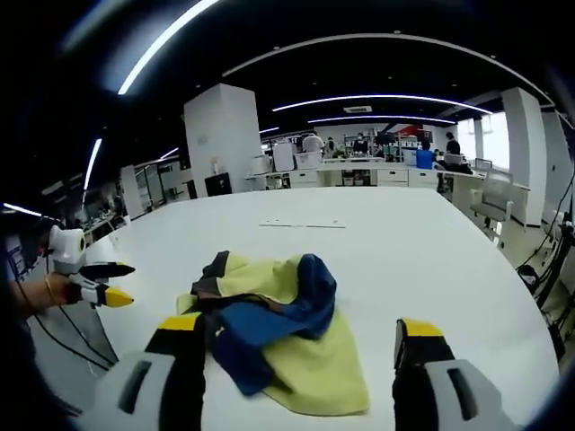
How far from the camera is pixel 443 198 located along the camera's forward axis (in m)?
0.643

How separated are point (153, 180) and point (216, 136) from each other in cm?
384.6

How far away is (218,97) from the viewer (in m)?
2.349

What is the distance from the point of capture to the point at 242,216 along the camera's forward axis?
74.7 centimetres

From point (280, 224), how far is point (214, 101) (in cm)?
308.7

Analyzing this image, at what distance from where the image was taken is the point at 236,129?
2.769m

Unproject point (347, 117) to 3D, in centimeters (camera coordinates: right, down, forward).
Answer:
(158.8, -356.0, 502.1)

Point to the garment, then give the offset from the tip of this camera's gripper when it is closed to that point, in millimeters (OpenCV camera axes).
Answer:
[269,323], offset (-41, 50, 69)

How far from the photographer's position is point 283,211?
2.415 ft

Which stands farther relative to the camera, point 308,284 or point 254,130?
point 254,130

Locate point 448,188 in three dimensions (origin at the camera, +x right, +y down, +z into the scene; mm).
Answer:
(3370, -948, 3129)

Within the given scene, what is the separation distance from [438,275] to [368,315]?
0.164m

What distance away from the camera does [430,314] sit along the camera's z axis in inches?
7.90

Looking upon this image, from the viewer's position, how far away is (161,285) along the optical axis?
358 mm

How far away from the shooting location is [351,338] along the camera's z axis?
20.0cm

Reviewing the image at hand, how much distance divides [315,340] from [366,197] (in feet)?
2.264

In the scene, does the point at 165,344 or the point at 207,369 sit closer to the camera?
the point at 165,344

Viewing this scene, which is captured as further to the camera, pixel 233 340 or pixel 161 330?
pixel 233 340
